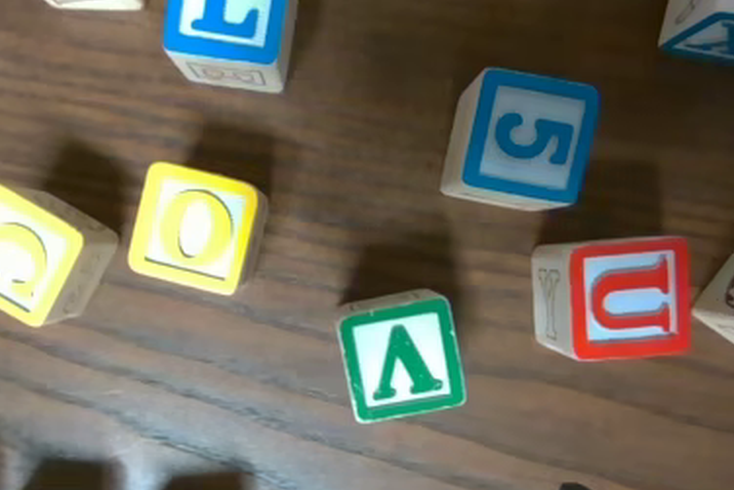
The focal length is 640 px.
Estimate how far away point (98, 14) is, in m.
0.19
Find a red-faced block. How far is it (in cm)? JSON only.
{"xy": [611, 284], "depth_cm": 16.1}
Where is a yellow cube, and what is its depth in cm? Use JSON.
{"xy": [34, 252], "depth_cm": 16.8}
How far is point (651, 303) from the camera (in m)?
0.16
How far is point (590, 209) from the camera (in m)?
0.19
